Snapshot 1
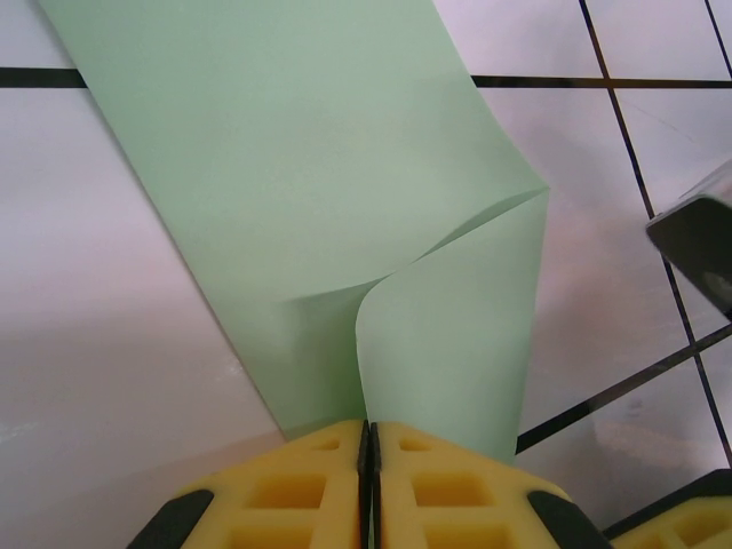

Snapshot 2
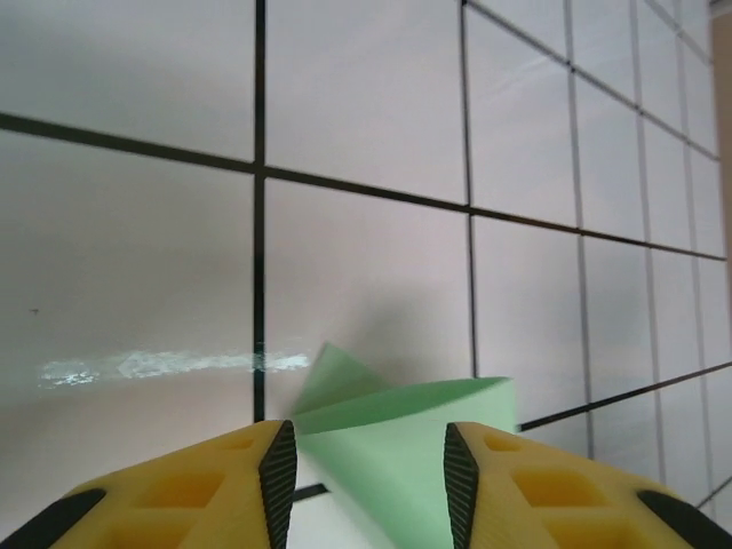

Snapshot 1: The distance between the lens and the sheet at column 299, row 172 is 10.3 centimeters.
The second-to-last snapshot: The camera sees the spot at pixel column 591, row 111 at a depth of 15.7 centimeters.
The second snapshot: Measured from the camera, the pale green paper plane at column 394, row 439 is 14.8 centimeters away.
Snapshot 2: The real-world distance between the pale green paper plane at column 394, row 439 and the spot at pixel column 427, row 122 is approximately 12.5 centimeters.
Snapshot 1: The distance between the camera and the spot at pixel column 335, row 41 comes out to 11.4 centimeters.
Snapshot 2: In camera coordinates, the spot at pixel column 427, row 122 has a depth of 18.8 centimeters.
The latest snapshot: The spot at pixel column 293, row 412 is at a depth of 14.1 centimeters.
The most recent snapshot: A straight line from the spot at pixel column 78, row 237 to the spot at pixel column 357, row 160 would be 9.2 centimeters long.
